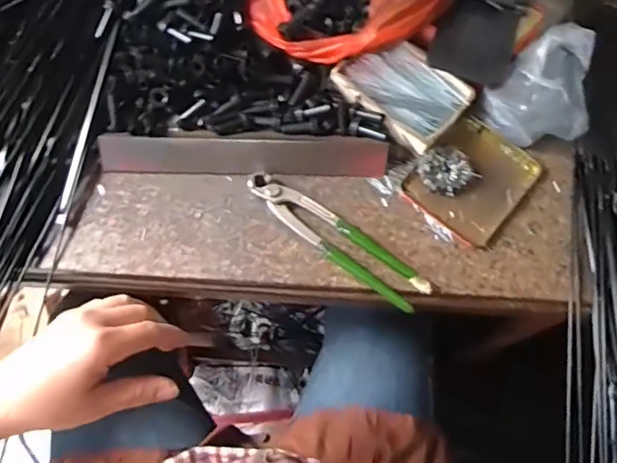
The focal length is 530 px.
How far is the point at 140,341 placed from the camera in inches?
14.30

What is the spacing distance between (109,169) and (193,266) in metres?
0.135

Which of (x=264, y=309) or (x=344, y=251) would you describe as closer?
(x=344, y=251)

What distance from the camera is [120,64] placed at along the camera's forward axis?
0.544 m

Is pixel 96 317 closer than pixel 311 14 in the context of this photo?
Yes

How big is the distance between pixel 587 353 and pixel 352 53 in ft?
1.188

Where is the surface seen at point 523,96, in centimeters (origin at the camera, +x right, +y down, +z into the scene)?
(21.8, -13.7, 54.0)

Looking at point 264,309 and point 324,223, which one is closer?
point 324,223

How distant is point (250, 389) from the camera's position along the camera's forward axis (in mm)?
1184

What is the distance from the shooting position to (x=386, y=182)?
0.547 meters

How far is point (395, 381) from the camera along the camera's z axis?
625 mm

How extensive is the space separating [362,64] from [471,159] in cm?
15.2

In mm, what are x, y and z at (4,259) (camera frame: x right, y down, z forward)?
(-281, 26, 494)

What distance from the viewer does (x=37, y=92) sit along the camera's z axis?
51.5cm

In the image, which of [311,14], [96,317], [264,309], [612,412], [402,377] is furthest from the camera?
[264,309]

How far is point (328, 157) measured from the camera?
21.58 inches

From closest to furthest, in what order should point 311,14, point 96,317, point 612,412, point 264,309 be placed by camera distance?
point 96,317
point 612,412
point 311,14
point 264,309

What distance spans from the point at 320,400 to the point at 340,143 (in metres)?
0.311

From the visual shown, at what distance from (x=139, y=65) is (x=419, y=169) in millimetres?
304

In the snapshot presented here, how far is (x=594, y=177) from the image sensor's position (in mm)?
530

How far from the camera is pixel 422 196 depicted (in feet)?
1.768

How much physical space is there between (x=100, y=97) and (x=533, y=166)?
1.464 feet

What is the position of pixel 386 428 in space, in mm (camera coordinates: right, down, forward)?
(87, 218, 590)
